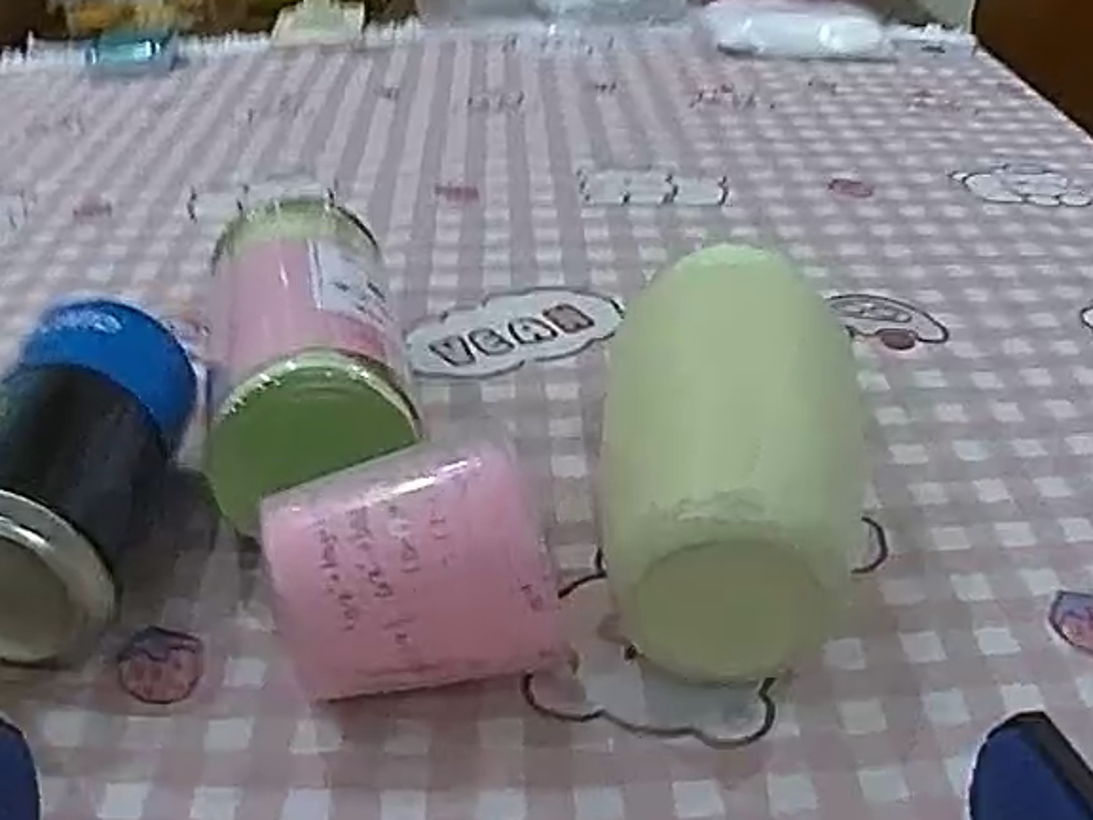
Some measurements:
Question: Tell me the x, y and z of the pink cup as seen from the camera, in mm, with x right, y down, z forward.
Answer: [-23, 42, 279]

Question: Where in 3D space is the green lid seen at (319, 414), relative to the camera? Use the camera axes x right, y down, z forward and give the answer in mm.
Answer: [-52, 6, 335]

